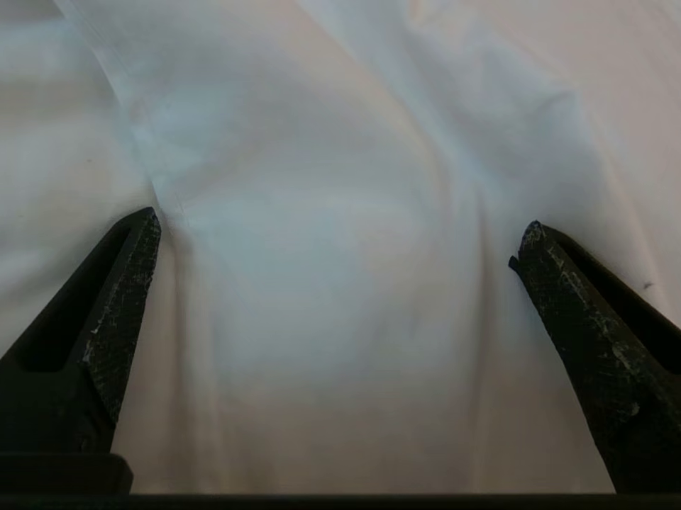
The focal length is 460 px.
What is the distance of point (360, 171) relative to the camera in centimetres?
13.1

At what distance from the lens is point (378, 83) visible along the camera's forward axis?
0.138 m

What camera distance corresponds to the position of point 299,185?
0.127m

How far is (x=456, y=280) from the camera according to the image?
0.428 feet

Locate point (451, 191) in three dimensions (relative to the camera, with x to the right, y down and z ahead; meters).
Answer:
(0.031, -0.018, 0.134)

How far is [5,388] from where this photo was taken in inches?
2.70

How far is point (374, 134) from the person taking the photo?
13.1 cm

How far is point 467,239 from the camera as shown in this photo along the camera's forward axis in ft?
0.435

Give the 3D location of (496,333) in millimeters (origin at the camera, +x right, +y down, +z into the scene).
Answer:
(42, 22, 128)

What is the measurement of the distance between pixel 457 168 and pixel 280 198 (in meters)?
0.053

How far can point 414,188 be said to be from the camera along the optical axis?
133mm

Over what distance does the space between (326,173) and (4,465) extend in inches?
3.81

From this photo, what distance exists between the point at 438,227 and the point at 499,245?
0.018 m

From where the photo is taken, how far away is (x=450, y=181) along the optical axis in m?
0.135

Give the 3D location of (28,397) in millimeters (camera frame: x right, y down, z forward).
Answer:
(-49, 22, 68)
